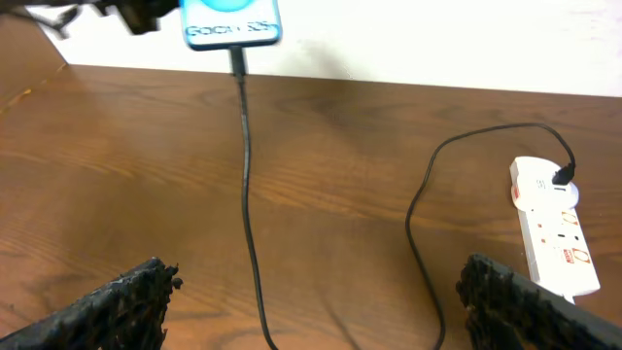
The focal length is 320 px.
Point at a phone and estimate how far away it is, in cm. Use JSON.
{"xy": [224, 23], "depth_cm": 23.9}
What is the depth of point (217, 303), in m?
0.417
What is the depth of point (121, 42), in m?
0.807
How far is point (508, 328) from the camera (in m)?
0.077
